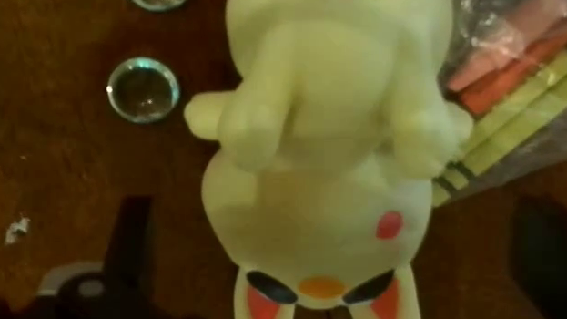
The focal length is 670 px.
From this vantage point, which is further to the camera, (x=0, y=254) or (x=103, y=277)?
(x=0, y=254)

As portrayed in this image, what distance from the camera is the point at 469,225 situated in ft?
0.72

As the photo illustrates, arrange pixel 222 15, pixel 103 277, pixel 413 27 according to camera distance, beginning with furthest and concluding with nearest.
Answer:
pixel 222 15, pixel 413 27, pixel 103 277

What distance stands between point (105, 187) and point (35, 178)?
0.80 inches

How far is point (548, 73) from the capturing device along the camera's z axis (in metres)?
0.19

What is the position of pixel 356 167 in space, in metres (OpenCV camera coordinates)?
(0.016, 0.002, 0.155)

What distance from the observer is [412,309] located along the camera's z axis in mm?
208

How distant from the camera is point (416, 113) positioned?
143 millimetres

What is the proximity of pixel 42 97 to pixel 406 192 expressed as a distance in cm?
10.1

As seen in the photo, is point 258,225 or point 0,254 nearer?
point 258,225

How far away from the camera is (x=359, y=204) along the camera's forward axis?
6.24 inches

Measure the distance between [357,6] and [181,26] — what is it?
0.06m

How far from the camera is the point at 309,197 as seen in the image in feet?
0.52

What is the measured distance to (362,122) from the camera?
0.483ft

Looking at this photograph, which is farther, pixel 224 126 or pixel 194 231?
pixel 194 231

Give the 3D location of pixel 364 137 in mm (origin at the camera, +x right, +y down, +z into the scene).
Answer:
(18, -5, 150)

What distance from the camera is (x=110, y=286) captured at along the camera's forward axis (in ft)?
0.38

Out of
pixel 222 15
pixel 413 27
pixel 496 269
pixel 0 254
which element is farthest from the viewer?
pixel 496 269

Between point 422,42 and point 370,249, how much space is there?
2.05 inches

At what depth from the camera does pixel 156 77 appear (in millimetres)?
180

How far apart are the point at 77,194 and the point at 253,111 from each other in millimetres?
80

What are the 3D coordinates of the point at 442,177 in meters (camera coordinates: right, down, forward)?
(0.046, 0.005, 0.204)

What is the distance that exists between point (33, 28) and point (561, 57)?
0.14 m
